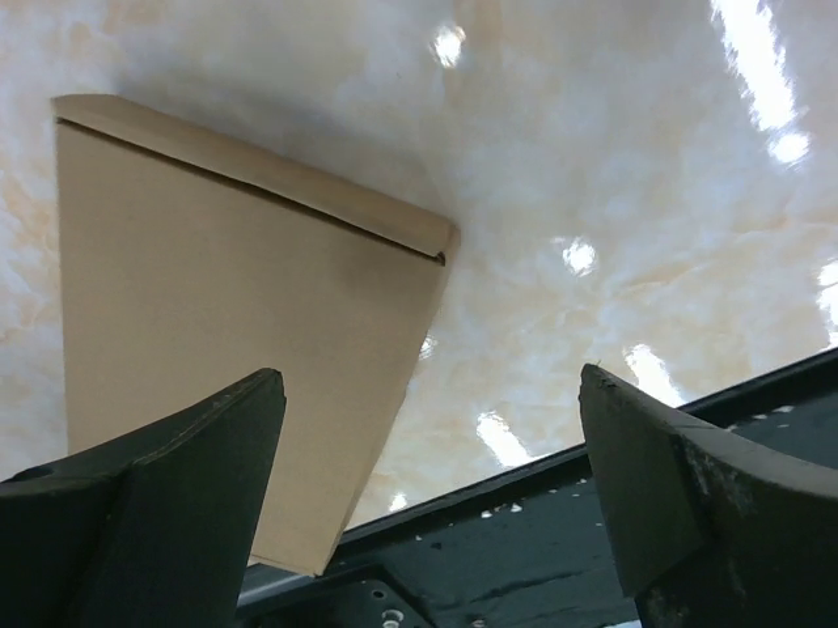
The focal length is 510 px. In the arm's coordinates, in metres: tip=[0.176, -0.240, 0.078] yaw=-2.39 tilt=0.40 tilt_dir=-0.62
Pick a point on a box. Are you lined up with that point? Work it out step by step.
Box: pixel (223, 329)
Spot straight below the gripper: (438, 320)
Error right in the picture ≈ -0.080 m
Error up in the picture ≈ -0.006 m
Picture right, in the arm's axes = (cos(yaw), sin(yaw)) = (cos(-2.39), sin(-2.39)) = (-0.731, -0.683)
Picture up, in the arm's axes = (-sin(yaw), cos(yaw)) = (0.683, -0.731)
Move = error right × picture right + error up × picture up = -0.080 × (-0.731, -0.683) + (-0.006) × (0.683, -0.731) = (0.054, 0.059) m
Goal = tip + move = (0.176, -0.240) + (0.054, 0.059) = (0.230, -0.181) m
Distance to move = √(0.054² + 0.059²) = 0.080 m
Lined up (within 0.02 m)? 0.080 ≥ 0.02, so no
